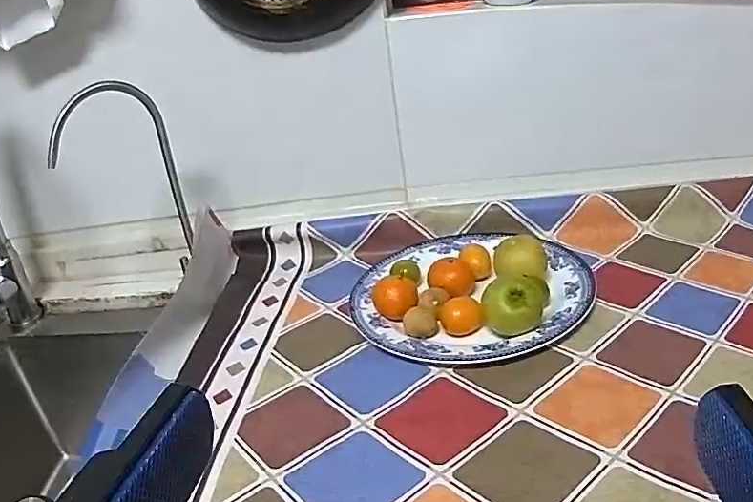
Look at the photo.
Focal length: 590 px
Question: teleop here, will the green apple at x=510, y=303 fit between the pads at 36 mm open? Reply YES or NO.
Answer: NO

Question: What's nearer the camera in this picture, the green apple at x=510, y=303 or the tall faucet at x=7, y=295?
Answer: green apple

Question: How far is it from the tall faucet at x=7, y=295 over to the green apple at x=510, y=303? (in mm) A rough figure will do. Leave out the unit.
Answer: 574

